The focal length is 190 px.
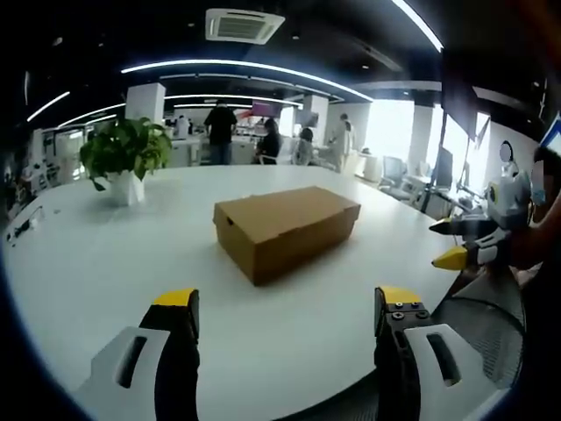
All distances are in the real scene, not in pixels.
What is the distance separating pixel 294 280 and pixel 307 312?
0.236 feet

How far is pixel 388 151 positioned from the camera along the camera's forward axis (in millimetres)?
4508

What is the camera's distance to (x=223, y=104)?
97.25 inches

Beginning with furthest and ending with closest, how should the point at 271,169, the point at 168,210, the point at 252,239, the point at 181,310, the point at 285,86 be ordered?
the point at 285,86, the point at 271,169, the point at 168,210, the point at 252,239, the point at 181,310

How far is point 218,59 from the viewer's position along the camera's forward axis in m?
2.88

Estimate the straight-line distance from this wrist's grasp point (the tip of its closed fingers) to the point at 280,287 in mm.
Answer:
182

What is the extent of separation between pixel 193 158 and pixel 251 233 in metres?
3.32

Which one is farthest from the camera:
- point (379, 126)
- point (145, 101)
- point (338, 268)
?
point (379, 126)

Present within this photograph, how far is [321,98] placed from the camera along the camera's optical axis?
5.92 m

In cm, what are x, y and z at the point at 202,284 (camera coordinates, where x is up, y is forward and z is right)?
(-12.5, 26.5, -14.2)

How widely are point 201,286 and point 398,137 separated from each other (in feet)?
18.19

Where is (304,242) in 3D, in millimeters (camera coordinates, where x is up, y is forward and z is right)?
(-59, 322, 30)

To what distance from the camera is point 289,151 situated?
2943mm

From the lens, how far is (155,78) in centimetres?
320.3

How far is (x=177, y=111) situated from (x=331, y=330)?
23.608ft

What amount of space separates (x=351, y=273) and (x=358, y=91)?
6046mm

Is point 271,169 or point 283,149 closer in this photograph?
point 271,169

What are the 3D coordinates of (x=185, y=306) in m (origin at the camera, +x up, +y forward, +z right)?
(-0.051, 0.076, -0.053)

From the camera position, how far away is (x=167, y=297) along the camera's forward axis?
0.08m

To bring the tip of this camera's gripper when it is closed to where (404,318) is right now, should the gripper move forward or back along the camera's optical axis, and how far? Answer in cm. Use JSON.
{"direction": "back", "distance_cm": 5.9}

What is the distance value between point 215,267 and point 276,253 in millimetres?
125

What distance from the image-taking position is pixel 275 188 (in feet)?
2.54

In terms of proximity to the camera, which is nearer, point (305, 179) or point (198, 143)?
point (305, 179)

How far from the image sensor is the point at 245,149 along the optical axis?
10.091 feet

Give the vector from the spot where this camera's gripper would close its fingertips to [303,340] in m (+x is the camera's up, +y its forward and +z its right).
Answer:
(-0.122, 0.073, 0.023)

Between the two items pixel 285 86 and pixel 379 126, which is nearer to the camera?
pixel 379 126

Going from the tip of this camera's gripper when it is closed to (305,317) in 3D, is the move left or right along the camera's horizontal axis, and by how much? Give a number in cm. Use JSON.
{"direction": "right", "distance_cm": 2.8}
